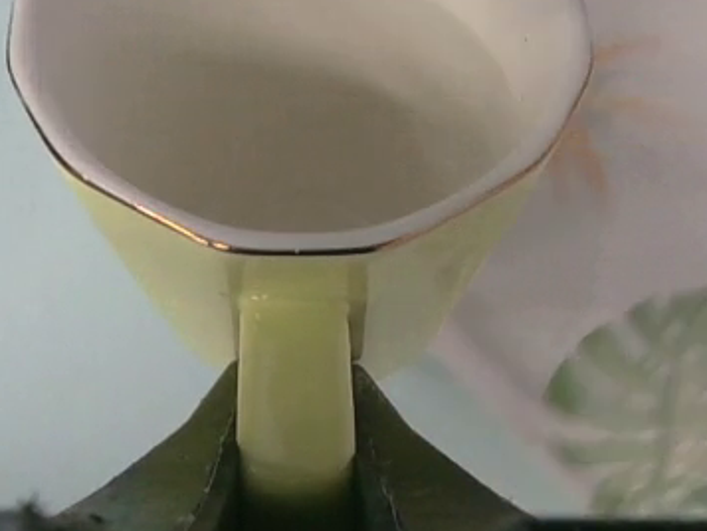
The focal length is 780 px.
point-to-point distance point (525,415)–point (448,0) (cm): 16.2
point-to-point distance point (601,197)–point (557,163) (cm): 1.8
point-to-point distance point (248,373)–point (587,113) (cm): 18.5
camera range gap point (601,197) over point (153,100) (cm): 12.8
depth reading for point (557,163) (cm): 25.3
